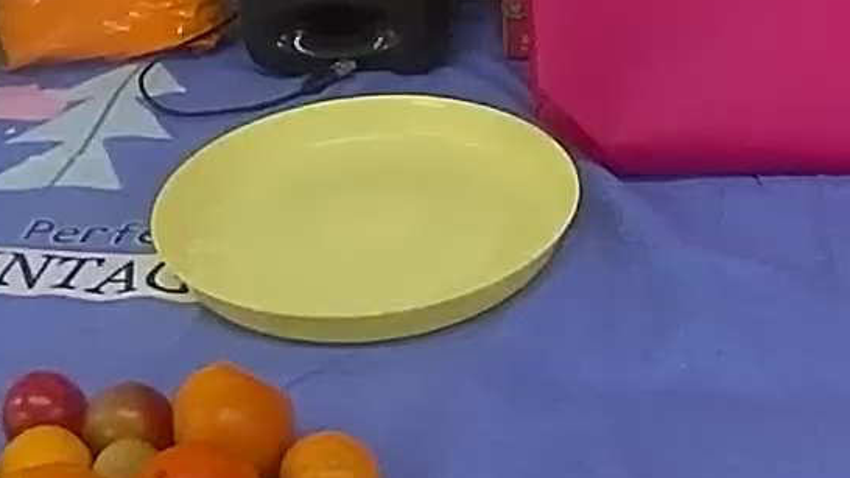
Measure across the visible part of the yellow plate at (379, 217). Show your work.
True size ≈ 18.3 cm
Edge pixels: (151, 218), (572, 218)
Apparent size = 572 − 151 = 421 px
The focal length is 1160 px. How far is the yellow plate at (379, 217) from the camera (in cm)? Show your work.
Depth = focal length × true size ÷ apparent size = 1160 × 18.3 ÷ 421 = 50.4 cm
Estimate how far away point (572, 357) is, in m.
0.427
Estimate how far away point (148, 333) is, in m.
0.456
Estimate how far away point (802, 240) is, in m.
0.486
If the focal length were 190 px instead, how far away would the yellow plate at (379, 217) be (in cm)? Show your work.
Depth = focal length × true size ÷ apparent size = 190 × 18.3 ÷ 421 = 8.3 cm
